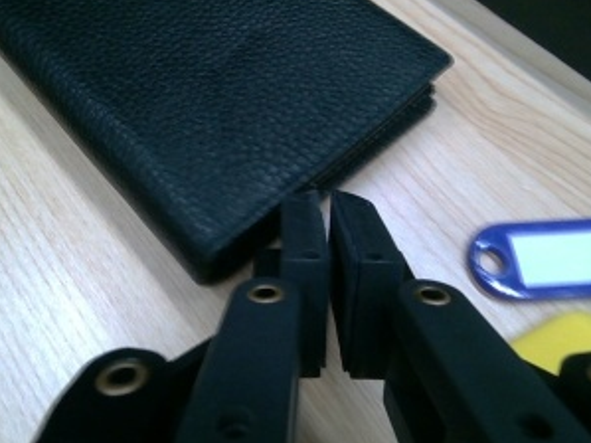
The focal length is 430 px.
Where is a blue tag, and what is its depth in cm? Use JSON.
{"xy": [536, 260], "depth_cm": 11.0}
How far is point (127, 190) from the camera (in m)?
0.113
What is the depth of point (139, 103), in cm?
11.7
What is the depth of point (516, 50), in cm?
14.8
